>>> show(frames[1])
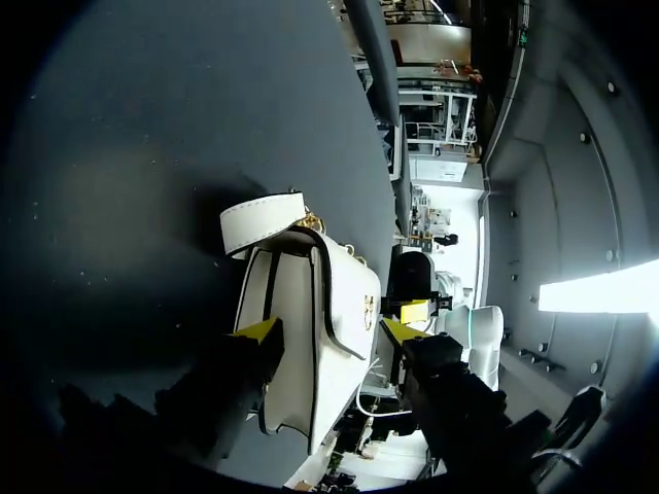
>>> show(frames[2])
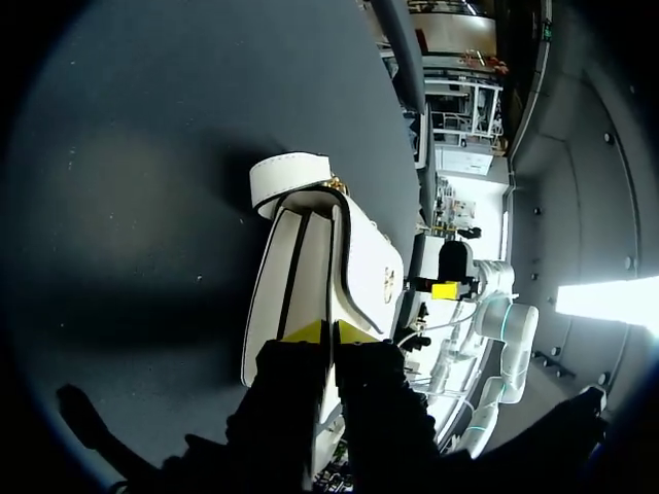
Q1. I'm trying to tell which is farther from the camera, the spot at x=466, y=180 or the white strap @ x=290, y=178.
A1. spot at x=466, y=180

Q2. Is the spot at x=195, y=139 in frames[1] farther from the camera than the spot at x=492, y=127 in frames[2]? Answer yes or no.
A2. no

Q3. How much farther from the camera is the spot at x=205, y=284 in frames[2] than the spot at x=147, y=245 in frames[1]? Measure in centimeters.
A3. 3.1

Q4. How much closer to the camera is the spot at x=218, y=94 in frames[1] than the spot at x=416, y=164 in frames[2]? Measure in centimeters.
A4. 128.8

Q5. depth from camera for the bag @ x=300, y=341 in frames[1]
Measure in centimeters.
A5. 10.7

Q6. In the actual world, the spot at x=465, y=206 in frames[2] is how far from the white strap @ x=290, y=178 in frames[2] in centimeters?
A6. 595.1

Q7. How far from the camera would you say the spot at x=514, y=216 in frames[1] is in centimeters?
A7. 388.4

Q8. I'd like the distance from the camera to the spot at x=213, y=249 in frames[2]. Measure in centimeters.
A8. 10.0

